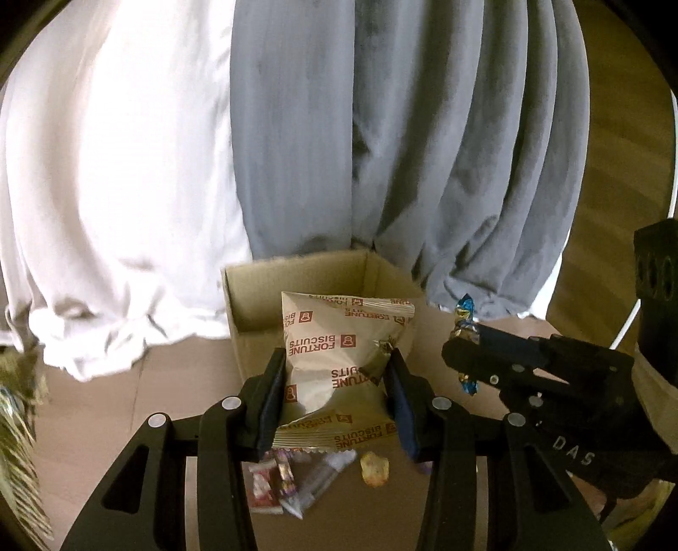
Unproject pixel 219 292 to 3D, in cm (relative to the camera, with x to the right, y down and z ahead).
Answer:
(-17.9, 0.8, 37.1)

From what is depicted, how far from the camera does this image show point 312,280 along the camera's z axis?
38.8cm

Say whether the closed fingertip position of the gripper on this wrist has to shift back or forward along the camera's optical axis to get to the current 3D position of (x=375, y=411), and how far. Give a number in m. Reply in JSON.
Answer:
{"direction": "back", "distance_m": 0.041}

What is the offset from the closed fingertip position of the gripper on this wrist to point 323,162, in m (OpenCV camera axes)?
(-0.016, -0.190, 0.169)

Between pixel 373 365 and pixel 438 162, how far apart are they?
304 mm

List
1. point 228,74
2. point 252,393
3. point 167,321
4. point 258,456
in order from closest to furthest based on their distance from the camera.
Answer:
point 258,456 < point 252,393 < point 228,74 < point 167,321

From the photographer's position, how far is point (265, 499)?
201 millimetres

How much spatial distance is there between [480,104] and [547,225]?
288mm

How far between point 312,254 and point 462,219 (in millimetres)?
276

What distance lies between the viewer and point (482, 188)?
37.5 centimetres

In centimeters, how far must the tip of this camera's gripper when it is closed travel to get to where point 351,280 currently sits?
29.5

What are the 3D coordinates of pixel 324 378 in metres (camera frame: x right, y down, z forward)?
(-0.005, 0.034, 0.093)

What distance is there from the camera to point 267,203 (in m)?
0.351

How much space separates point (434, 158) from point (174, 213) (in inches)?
13.05

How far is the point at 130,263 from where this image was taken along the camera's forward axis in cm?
29.7

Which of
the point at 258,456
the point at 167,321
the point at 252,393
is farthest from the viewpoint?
the point at 167,321

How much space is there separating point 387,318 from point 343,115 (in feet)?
0.849

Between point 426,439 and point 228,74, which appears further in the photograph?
point 228,74

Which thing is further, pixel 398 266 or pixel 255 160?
pixel 398 266

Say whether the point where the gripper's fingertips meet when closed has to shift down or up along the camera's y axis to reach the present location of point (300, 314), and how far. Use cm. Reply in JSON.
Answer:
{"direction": "up", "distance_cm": 2.3}

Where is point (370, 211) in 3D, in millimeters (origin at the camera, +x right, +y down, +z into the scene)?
(50, -113, 375)

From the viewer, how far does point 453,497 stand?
0.132ft

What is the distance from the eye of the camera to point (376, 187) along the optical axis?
345 millimetres

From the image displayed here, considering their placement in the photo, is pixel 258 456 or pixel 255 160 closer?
pixel 258 456

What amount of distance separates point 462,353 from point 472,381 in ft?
0.056

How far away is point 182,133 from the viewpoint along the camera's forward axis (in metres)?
0.209

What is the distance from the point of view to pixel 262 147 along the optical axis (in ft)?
0.981
